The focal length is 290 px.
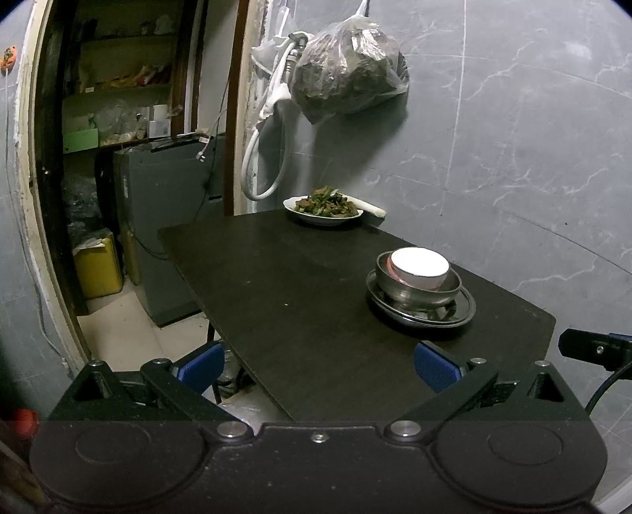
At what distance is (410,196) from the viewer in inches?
25.27

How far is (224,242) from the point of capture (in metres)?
0.564

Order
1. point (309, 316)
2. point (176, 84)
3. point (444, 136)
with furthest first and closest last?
1. point (176, 84)
2. point (444, 136)
3. point (309, 316)

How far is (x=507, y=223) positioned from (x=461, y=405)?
54.3 cm

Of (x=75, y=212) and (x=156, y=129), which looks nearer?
(x=75, y=212)

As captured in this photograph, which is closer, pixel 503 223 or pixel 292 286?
pixel 292 286

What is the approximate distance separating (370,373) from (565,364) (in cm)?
46.1

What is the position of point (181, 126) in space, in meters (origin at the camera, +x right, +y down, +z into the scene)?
(-0.949, -0.992, 1.690)

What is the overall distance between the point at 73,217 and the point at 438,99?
5.810 ft

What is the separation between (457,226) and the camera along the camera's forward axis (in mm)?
569

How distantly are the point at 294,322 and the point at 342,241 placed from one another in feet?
0.959

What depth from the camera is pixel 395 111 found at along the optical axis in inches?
23.77

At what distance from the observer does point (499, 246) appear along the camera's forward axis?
50.8 centimetres

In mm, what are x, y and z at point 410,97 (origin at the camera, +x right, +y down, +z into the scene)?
(205, -393, 562)

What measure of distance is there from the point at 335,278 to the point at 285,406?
25.8cm

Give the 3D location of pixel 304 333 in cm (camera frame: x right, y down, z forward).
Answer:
(-1.9, 7.4, 35.3)

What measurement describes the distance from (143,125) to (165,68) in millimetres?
438

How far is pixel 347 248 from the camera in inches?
23.42

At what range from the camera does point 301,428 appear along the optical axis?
0.198 feet

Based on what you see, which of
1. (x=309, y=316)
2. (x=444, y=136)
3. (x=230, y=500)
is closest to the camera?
(x=230, y=500)

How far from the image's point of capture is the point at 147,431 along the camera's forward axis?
0.051 m

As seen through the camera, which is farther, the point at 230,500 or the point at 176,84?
the point at 176,84

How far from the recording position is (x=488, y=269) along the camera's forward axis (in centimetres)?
53.4
